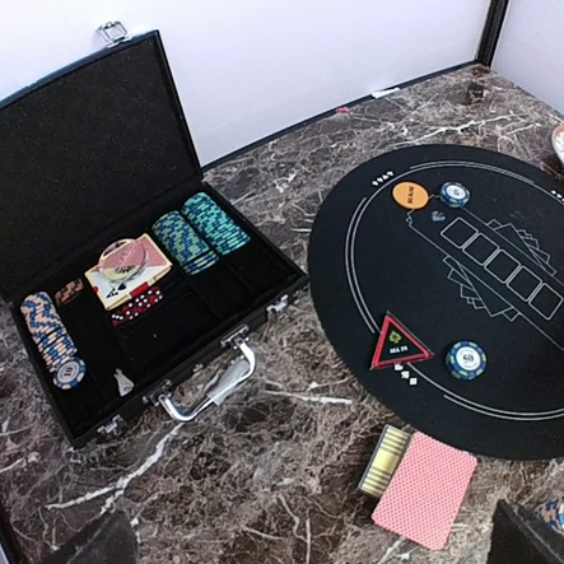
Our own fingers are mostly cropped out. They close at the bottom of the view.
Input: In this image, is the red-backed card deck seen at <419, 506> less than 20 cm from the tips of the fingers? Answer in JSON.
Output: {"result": false}
